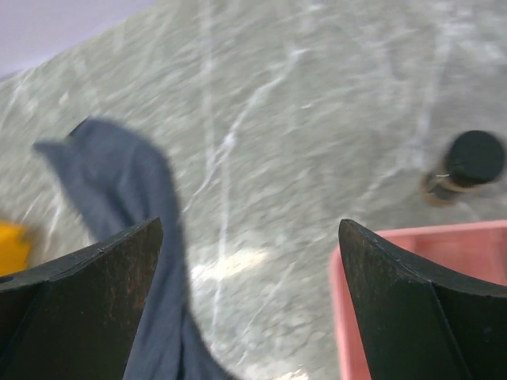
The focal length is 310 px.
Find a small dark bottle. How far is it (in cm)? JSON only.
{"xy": [472, 162], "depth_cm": 21.8}
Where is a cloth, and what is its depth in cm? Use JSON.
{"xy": [115, 176], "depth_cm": 40.9}
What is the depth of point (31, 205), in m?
0.451
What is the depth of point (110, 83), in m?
0.464
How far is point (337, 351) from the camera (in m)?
0.307
